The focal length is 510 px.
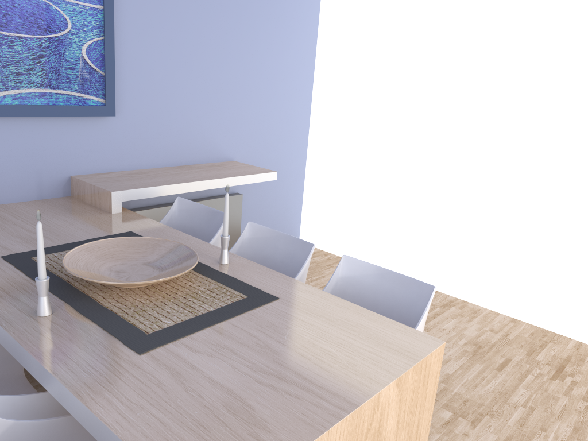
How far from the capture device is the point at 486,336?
329 centimetres

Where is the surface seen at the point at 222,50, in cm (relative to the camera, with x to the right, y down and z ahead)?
(-51, -121, 362)

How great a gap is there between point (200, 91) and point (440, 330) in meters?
2.29

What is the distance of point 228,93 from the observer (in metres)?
3.75

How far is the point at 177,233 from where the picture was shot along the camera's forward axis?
2518 millimetres

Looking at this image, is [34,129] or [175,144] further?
[175,144]

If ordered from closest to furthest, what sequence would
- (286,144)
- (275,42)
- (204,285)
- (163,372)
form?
1. (163,372)
2. (204,285)
3. (275,42)
4. (286,144)

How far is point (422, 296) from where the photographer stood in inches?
78.3

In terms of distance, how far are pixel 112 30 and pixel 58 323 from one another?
1.95m

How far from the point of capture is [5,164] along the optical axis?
2.72m

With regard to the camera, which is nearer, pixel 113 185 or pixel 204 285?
pixel 204 285

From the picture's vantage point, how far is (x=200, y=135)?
3654 mm

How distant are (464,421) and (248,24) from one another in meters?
2.96

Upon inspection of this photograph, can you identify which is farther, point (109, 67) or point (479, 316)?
point (479, 316)

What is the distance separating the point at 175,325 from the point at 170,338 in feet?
0.26

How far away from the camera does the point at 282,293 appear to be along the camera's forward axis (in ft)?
6.36

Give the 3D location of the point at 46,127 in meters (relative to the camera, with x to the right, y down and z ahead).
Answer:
(-1.38, -0.52, 2.83)

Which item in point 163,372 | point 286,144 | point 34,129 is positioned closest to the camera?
point 163,372

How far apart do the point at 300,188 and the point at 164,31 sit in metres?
1.89

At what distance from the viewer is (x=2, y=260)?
2.02 meters

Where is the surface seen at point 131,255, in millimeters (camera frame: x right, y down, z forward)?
(-668, 145, 2090)

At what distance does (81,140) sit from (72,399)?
2082 millimetres

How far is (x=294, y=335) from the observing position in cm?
164
